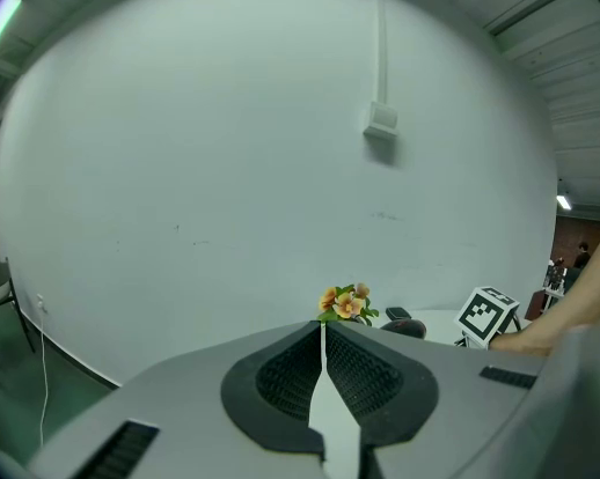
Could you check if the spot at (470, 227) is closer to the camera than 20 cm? no
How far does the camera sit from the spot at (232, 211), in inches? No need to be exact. The spot at (232, 211) is at a depth of 17 in.
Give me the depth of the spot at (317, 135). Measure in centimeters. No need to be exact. The spot at (317, 135) sits 42 cm from the camera.
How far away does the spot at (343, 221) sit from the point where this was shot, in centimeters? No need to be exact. The camera is separated from the spot at (343, 221) by 46 cm.
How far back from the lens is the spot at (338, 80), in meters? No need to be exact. The spot at (338, 80) lies at roughly 0.39 m from the camera.
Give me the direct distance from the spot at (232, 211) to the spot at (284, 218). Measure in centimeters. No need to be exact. The distance separating the spot at (232, 211) and the spot at (284, 218) is roughly 14 cm.
